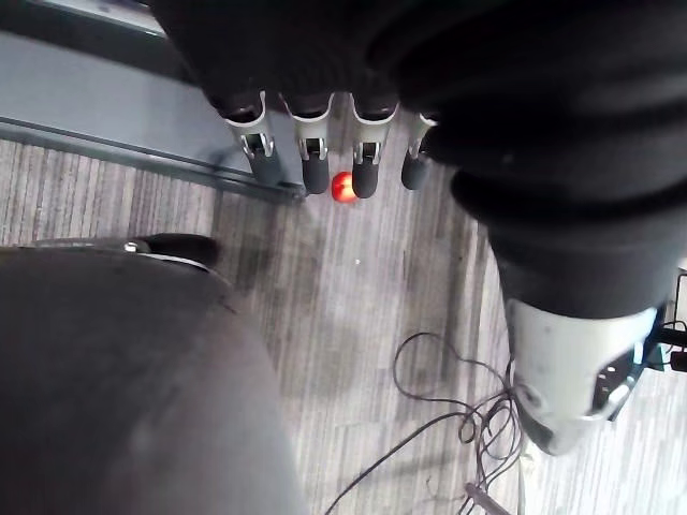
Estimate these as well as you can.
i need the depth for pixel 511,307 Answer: About 9.8 cm.
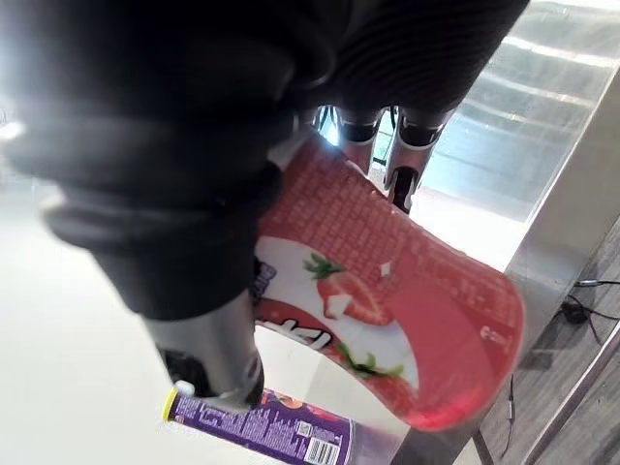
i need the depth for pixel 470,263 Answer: About 9.9 cm.
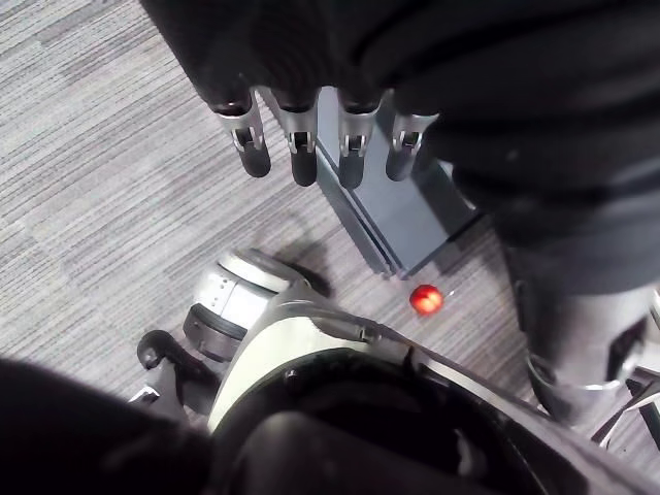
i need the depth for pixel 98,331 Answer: About 56.4 cm.
